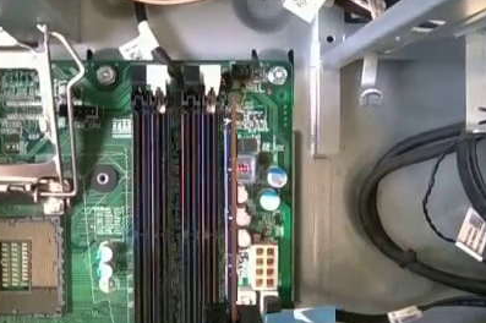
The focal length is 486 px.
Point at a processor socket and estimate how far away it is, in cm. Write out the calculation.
Pixel: (16, 262)
Edge pixels: (13, 219), (13, 314)
Span in pixels = 314 - 219 = 95 px
Real span ≈ 4.0 cm
Distance = focal length × real span / span in pixels = 486 × 4.0 / 95 = 20.5 cm
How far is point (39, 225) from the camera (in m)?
0.20
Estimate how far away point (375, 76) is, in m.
0.20
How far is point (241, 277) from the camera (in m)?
0.20
